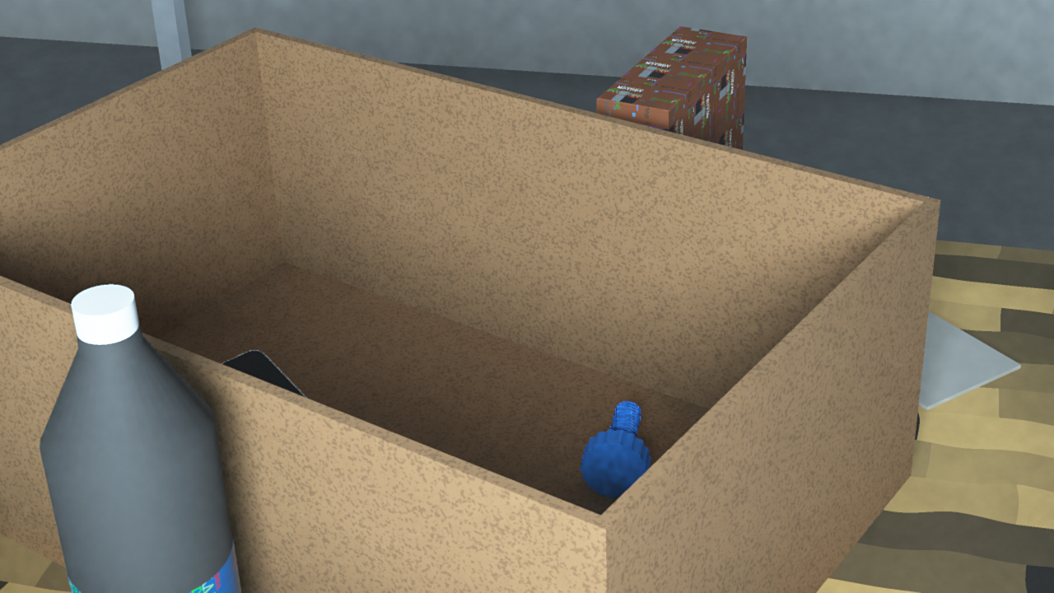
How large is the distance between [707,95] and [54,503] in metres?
0.625

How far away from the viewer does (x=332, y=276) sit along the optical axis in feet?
4.707

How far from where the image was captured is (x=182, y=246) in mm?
1352

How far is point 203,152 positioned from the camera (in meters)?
1.343

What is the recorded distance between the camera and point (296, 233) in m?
1.438

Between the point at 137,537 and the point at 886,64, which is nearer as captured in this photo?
the point at 137,537

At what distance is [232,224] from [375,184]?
13.7 cm

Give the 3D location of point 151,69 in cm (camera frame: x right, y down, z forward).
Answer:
(-86.4, -52.2, 379.2)

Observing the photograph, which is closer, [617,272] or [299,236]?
[617,272]

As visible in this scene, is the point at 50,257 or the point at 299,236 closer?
the point at 50,257

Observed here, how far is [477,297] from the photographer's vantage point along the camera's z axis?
1.340 m

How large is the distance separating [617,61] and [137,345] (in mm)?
2920

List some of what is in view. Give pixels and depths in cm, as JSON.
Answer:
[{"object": "bottle", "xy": [134, 464], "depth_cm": 80.5}]

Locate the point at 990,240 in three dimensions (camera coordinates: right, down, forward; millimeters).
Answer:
(835, -100, 2970)

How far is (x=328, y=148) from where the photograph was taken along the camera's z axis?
53.76 inches

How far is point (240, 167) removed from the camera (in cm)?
138.5

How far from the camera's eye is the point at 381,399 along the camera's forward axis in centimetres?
127.2

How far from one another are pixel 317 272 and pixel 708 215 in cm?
42.0
